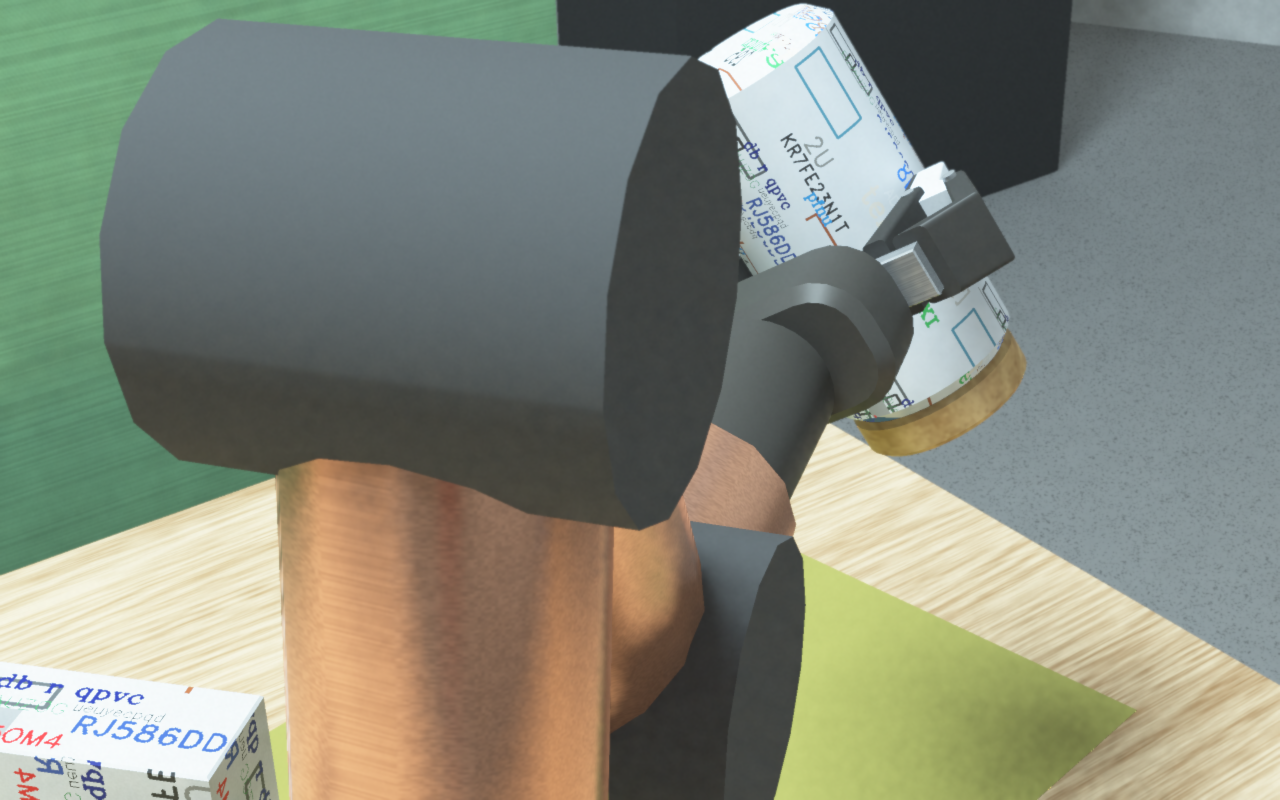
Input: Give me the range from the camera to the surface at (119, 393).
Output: ~108.0 centimetres
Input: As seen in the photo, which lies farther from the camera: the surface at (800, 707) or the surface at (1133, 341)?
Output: The surface at (1133, 341)
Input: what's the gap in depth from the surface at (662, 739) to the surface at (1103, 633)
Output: ~44.0 centimetres
